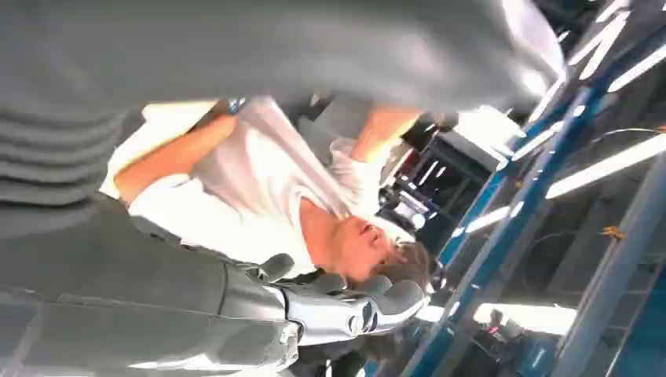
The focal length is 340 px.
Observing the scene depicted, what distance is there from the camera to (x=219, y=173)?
0.710 m

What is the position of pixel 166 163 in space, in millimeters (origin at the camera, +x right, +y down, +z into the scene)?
(-298, -49, 603)

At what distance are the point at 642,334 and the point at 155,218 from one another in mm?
2419

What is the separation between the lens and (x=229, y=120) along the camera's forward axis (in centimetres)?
71.1

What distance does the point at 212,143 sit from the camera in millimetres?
689

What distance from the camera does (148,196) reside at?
1.864ft

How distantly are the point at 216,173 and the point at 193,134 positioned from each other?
0.314 feet

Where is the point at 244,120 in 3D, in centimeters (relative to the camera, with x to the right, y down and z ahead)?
(-19.4, -15.4, 74.2)

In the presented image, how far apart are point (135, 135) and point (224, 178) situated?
7.59 inches

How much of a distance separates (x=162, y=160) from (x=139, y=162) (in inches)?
1.43

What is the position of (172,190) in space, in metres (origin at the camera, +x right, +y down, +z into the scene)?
(-0.282, -0.001, 0.593)

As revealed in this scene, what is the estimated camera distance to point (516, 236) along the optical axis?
13.283 ft

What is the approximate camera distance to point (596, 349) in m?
2.085

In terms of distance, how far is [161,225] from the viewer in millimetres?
610

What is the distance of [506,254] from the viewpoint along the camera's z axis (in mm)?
4004

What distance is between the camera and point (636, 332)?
5.989ft
